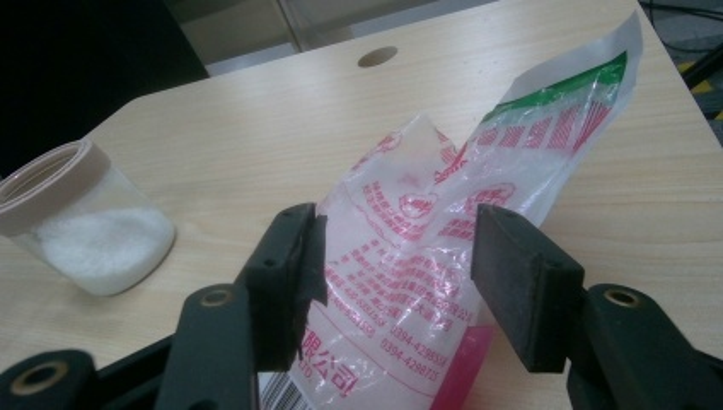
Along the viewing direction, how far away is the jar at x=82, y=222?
9.6 in.
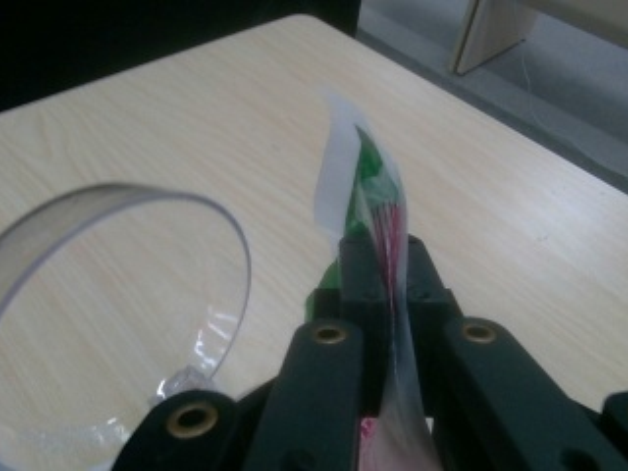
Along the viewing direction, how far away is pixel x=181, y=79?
17.0 in.
